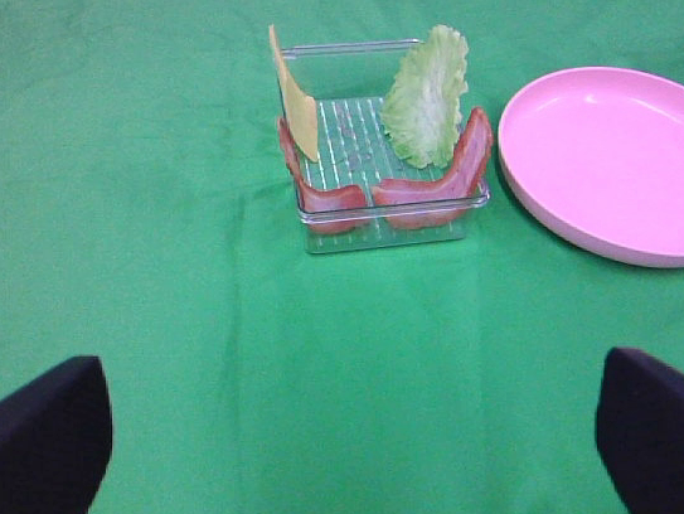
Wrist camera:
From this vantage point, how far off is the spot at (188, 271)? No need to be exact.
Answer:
44 cm.
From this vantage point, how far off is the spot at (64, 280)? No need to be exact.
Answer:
43 cm.
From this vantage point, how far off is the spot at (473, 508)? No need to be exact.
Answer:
35 cm.
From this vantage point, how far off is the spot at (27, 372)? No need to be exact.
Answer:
39 cm.
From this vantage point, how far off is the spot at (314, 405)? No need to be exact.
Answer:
38 cm.
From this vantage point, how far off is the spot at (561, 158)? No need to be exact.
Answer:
51 cm.
